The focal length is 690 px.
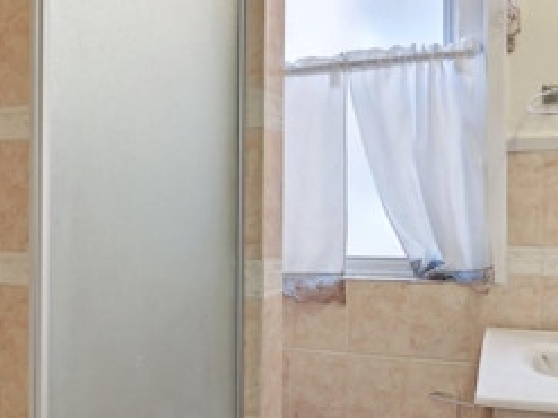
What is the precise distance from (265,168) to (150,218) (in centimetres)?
41

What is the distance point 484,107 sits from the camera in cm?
237

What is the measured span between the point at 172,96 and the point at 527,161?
1648 mm

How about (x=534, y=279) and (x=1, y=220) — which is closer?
(x=1, y=220)

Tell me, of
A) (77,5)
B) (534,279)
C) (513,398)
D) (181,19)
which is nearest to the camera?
(77,5)

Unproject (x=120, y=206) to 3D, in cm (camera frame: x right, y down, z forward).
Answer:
(-21, 0, 87)

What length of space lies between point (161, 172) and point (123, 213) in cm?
13

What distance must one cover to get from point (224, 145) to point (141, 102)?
334 mm

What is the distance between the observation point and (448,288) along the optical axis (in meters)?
2.41

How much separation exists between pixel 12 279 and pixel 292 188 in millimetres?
1161

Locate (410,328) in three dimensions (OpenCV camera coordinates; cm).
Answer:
(43, 41, 244)

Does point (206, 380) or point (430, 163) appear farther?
point (430, 163)

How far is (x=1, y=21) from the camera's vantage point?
169 cm

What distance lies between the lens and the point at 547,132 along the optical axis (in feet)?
7.77

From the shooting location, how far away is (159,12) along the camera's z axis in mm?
988

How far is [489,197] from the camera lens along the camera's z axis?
236cm

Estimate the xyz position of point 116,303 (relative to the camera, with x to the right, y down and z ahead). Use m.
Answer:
(-0.21, 0.12, 0.86)

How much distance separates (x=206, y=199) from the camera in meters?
1.16

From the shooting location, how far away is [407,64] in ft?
8.03

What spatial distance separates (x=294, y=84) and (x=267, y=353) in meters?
1.44

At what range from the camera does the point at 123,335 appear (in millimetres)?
878

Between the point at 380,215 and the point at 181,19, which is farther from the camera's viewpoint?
the point at 380,215

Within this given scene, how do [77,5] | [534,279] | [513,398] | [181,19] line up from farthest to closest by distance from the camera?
1. [534,279]
2. [513,398]
3. [181,19]
4. [77,5]
